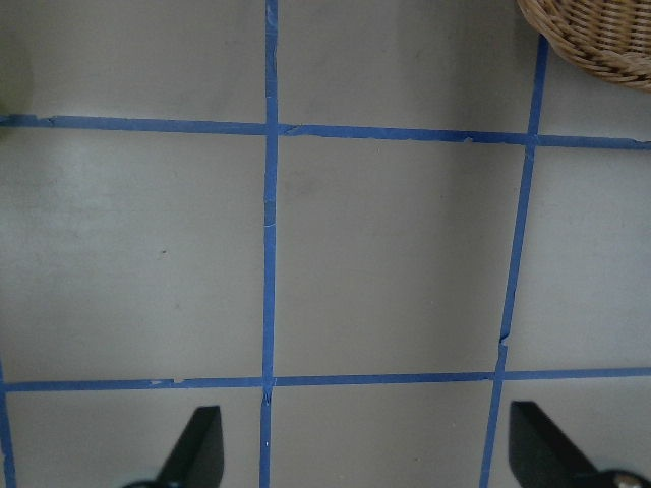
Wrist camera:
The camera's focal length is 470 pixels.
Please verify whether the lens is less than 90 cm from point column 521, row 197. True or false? true
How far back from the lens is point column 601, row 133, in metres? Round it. 0.44 m
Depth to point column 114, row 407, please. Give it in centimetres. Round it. 45 cm
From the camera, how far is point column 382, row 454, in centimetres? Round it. 49 cm
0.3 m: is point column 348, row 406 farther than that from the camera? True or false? true
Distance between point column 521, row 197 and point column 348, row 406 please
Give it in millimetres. 262 mm
